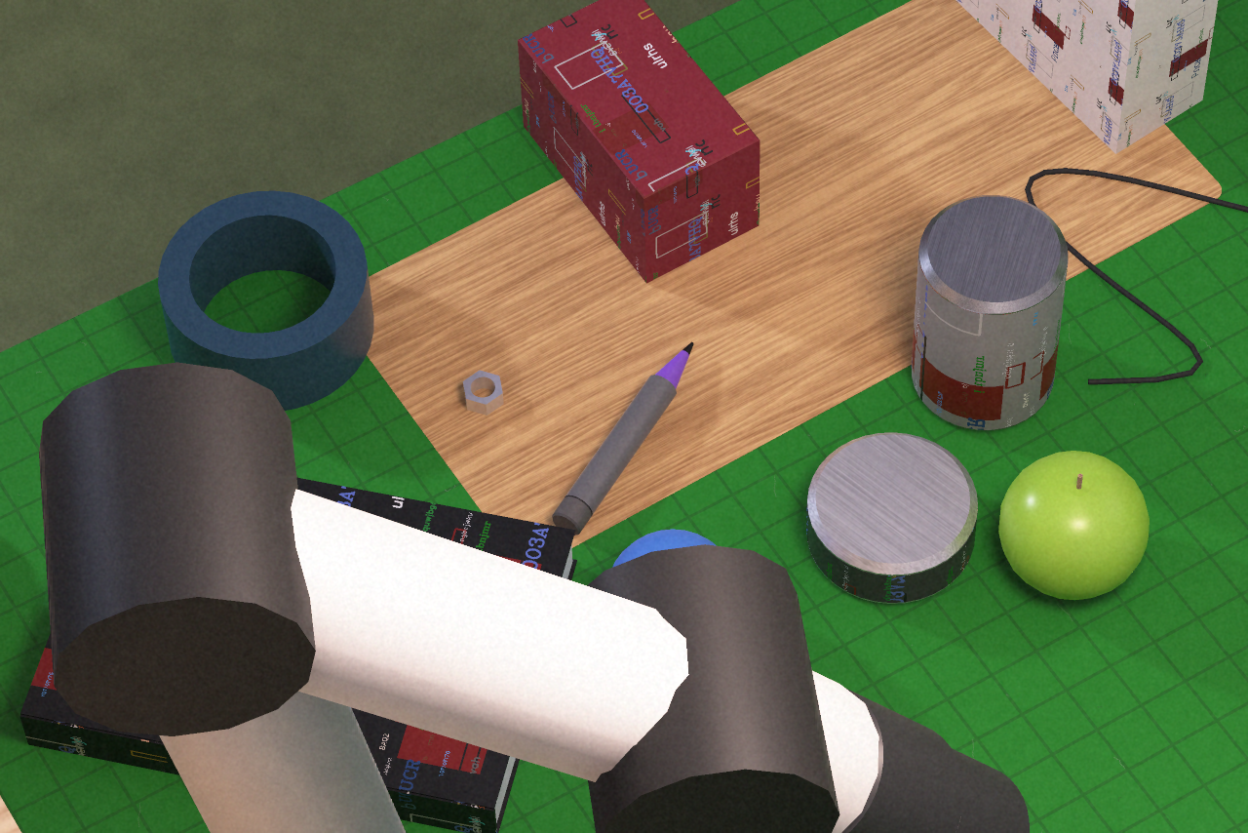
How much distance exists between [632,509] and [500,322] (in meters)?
0.137

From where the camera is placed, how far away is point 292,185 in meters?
3.265

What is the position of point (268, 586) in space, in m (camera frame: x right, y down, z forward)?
(-0.118, 0.056, 1.305)

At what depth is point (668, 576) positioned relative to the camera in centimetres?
143.3

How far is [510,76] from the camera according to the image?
3326mm

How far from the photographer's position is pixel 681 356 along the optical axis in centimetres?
203.8

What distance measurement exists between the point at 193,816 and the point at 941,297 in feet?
1.462

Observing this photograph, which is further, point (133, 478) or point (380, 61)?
point (380, 61)

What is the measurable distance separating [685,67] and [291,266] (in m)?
0.234

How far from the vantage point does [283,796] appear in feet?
4.694

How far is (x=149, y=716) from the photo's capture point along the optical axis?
52.92 inches

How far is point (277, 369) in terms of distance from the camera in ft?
6.589

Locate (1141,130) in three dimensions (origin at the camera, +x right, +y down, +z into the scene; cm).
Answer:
(27.9, -15.4, 212.1)

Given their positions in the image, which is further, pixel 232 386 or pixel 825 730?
pixel 825 730

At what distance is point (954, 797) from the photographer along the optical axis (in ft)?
4.990

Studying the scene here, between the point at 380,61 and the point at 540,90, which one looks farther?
the point at 380,61
